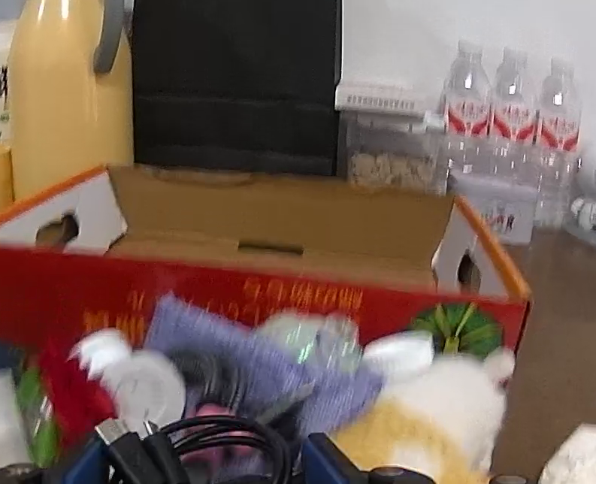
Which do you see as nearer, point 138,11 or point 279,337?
point 279,337

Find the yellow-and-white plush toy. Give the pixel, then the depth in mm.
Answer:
[422, 415], 189 mm

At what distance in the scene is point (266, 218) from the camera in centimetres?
50.3

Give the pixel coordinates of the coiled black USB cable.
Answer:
[197, 477]

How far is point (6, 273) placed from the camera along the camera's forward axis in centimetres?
29.1

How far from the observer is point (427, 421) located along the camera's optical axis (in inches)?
7.39

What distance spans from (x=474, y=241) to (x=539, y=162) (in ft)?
1.139

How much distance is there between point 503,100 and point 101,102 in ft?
1.595

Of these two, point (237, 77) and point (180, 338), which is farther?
point (237, 77)

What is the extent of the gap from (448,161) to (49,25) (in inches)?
19.21

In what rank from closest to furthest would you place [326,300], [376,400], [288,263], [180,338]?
[376,400] < [180,338] < [326,300] < [288,263]

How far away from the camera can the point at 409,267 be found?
0.497 m

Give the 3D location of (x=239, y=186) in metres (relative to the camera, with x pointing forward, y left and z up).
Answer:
(0.496, 0.051, 0.050)

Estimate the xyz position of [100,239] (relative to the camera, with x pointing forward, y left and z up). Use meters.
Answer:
(0.468, 0.172, 0.004)

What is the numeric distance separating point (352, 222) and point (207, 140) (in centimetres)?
25.4

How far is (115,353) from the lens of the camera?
0.793 feet

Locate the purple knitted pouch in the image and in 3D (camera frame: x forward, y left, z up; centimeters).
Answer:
[249,363], at (22.5, 1.9, -5.0)

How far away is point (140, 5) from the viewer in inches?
24.81

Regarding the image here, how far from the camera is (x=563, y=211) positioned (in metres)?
0.703

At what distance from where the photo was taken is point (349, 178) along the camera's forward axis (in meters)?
0.645
